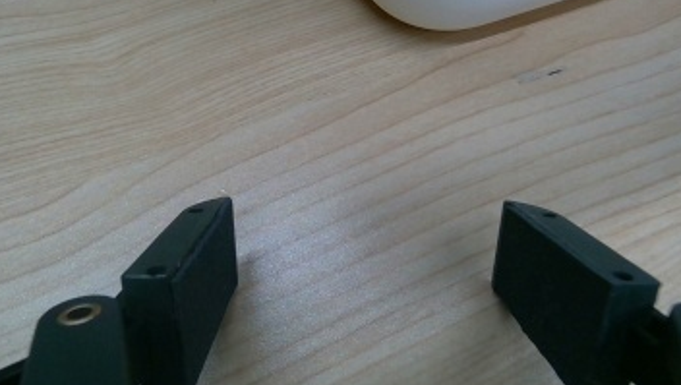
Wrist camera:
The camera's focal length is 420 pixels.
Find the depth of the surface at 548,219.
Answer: about 0.082 m
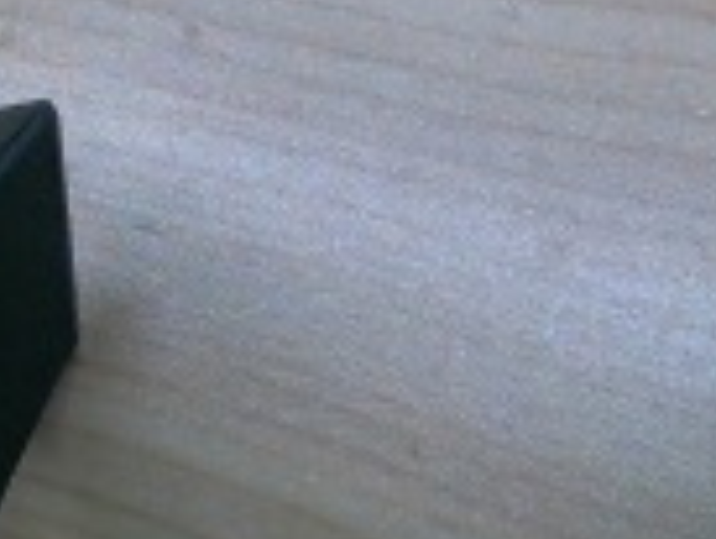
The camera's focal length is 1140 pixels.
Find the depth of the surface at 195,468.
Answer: about 0.099 m
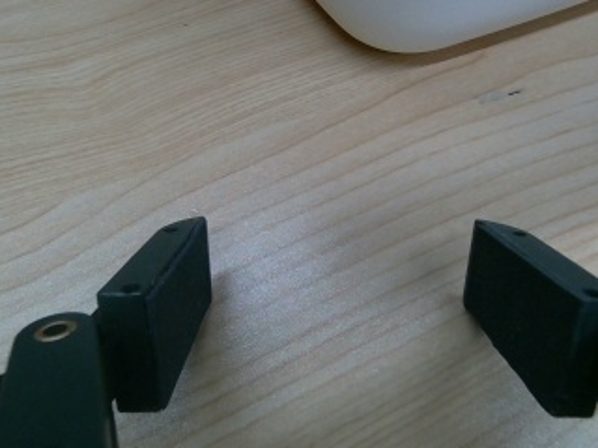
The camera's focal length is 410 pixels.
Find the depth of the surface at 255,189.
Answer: about 0.124 m
